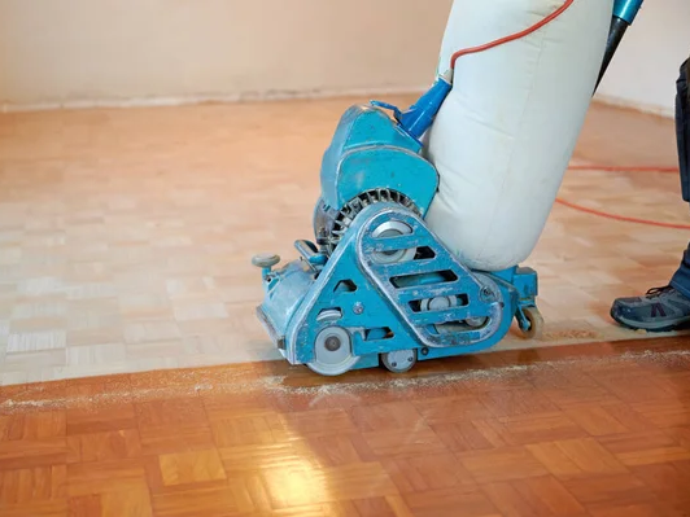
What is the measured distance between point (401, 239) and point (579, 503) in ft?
2.19

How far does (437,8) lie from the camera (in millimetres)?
6397

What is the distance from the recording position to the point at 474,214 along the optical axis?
6.98ft

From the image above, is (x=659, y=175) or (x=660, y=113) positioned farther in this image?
(x=660, y=113)

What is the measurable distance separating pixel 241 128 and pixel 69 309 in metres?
2.72

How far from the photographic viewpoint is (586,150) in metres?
4.73

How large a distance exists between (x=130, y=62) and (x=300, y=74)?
1046 millimetres

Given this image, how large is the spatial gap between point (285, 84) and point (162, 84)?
77cm

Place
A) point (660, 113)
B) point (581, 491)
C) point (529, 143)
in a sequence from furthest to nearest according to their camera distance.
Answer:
point (660, 113) → point (529, 143) → point (581, 491)

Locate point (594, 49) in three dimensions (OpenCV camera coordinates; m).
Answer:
(0.51, -0.42, 2.05)

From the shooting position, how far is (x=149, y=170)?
4261mm

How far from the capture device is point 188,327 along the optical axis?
2.51 metres

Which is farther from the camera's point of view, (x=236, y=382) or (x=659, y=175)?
(x=659, y=175)

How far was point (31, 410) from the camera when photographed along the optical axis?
6.67 feet

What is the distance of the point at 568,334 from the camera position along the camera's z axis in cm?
247

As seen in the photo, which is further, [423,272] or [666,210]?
[666,210]

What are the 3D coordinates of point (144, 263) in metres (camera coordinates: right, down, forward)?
(-0.60, 0.02, 3.01)

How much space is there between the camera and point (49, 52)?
18.8 feet

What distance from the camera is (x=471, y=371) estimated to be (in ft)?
7.39

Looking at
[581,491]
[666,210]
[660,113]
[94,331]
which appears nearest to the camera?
[581,491]

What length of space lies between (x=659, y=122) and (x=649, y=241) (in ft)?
7.98

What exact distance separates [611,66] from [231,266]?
146 inches

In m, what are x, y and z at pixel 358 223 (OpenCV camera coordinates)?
(0.03, -0.07, 2.09)
